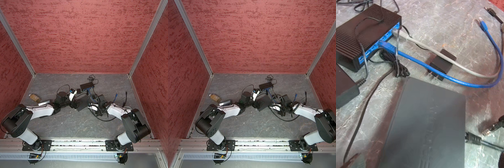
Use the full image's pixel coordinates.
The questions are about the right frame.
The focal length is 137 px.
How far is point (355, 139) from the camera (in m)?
0.175
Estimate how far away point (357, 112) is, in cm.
19.2
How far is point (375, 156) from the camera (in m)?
0.171
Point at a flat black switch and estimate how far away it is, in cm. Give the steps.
Pixel: (423, 129)
Endpoints: (385, 140), (464, 143)
Size in the image = √((464 - 385)² + (143 - 140)²) = 79 px
Physical size ≈ 10.3 cm
Depth = focal length × physical size / size in the image = 137 × 10.3 / 79 = 17.9 cm
